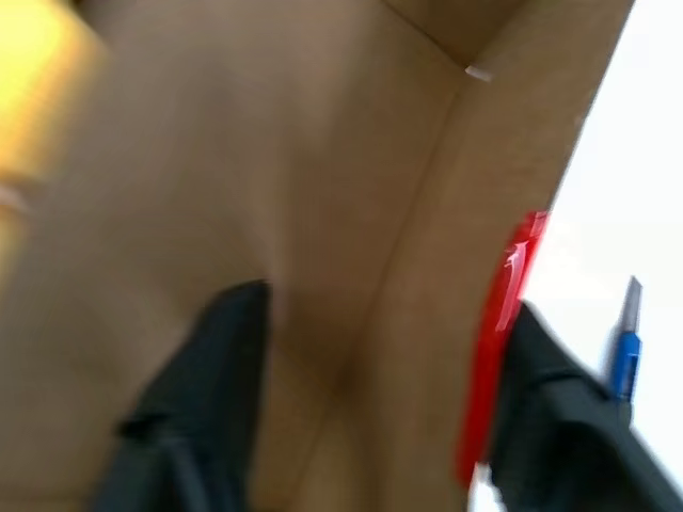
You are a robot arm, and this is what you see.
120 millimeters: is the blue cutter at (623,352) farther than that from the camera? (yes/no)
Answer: yes
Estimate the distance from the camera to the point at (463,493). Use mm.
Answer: 69 millimeters
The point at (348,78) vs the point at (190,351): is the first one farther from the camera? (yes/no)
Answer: yes
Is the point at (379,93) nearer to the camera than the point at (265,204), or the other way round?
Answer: the point at (265,204)
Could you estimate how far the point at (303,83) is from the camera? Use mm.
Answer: 138 millimeters
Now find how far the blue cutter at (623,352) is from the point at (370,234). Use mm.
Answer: 183 millimeters
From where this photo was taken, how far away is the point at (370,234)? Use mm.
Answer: 143 millimeters
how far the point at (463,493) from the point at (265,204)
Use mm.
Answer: 88 millimeters
